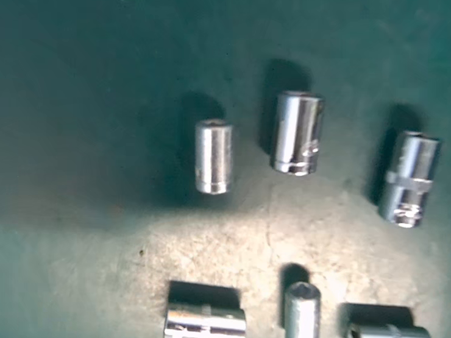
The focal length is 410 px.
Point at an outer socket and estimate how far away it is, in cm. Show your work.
Pixel: (300, 108)
Edges: (293, 175), (301, 91)
Apparent size = √((301 − 293)² + (175 − 91)²) = 84 px
True size ≈ 2.2 cm
Depth = focal length × true size ÷ apparent size = 410 × 2.2 ÷ 84 = 10.7 cm
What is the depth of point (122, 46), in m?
0.115
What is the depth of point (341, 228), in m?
0.132
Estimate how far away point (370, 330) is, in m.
0.137
